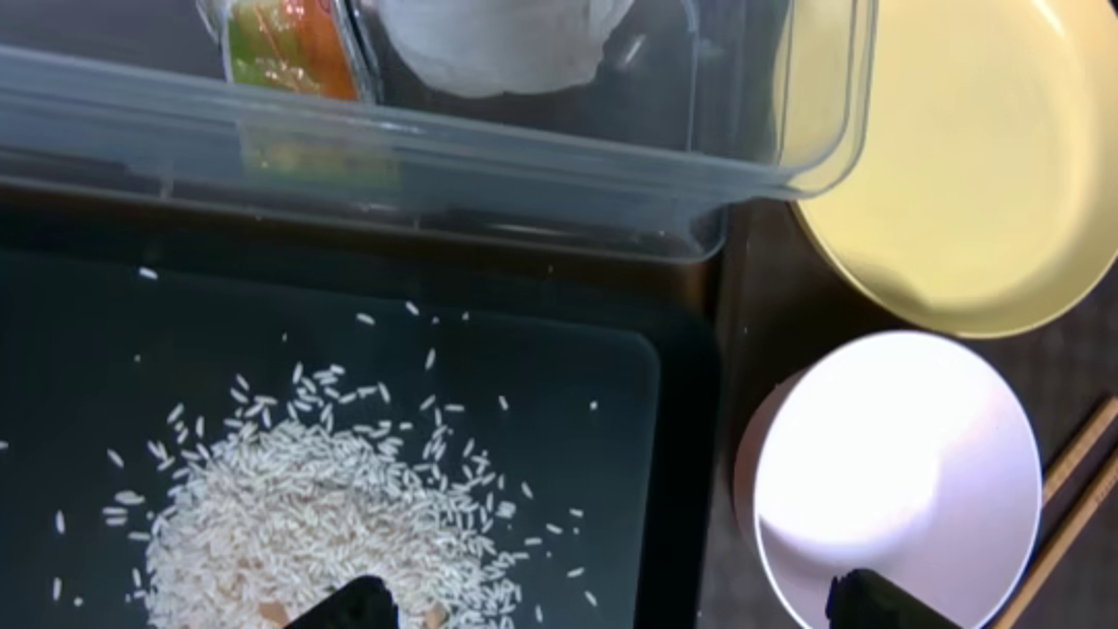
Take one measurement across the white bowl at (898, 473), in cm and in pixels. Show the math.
Real span ≈ 10.9 cm
Opposite edges: (752, 496), (1040, 472)
Span in the image = √((1040 - 752)² + (496 - 472)²) = 289 px
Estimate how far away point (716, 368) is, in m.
0.255
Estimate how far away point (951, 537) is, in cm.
27.8
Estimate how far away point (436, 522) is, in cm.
24.7
